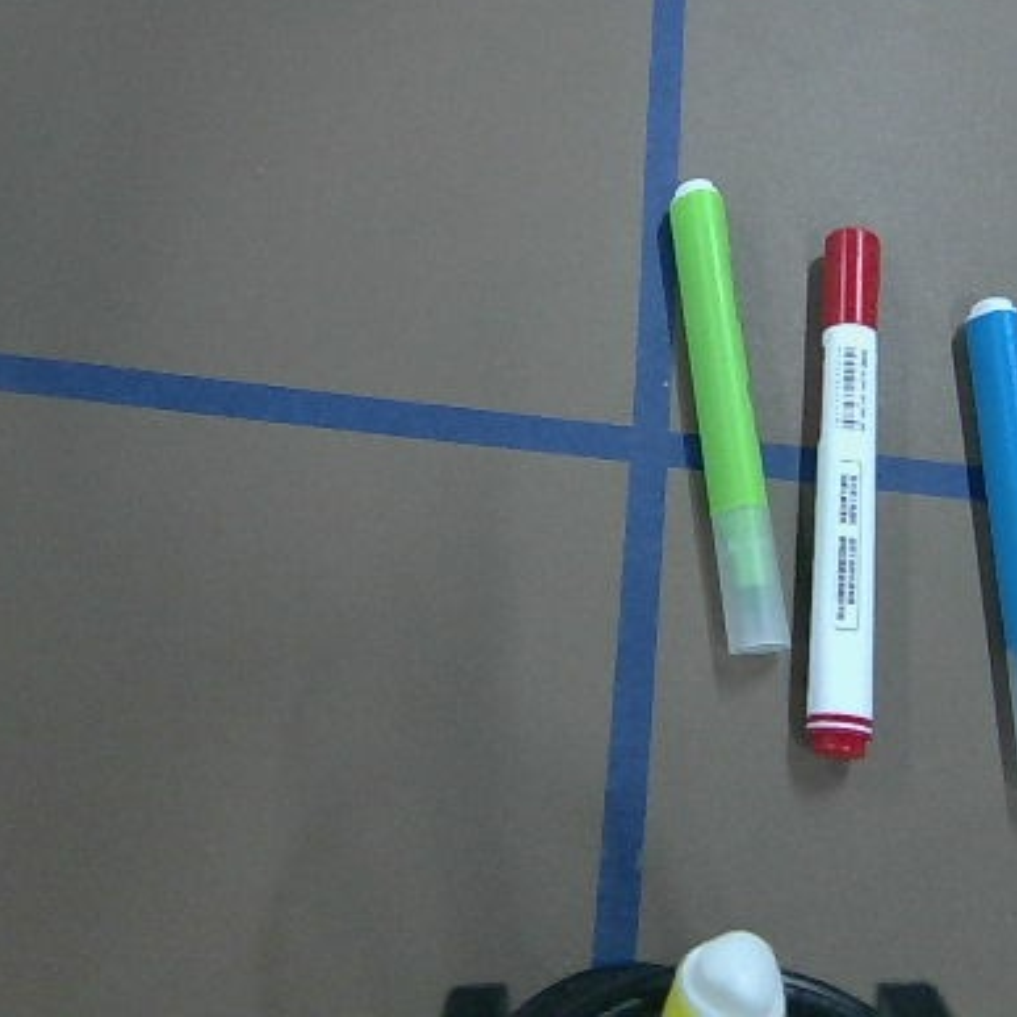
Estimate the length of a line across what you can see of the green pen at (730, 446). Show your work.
Actual size ≈ 13.2 cm
Endpoints: (693, 179), (760, 653)
Size in the image = √((760 − 693)² + (653 − 179)²) = 479 px
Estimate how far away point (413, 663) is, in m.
0.294
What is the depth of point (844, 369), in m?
0.325
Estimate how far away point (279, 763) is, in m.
0.282
